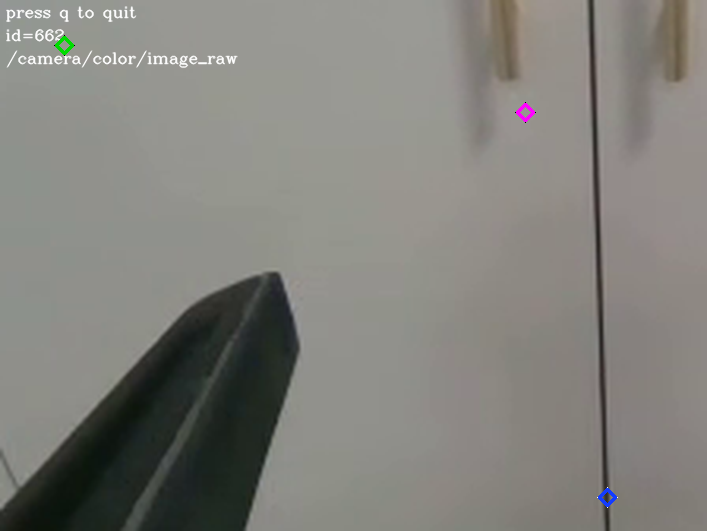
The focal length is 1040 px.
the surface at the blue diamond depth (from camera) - 0.644 metres.
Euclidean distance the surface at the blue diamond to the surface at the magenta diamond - 0.267 metres.
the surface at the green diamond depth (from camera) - 0.567 metres.
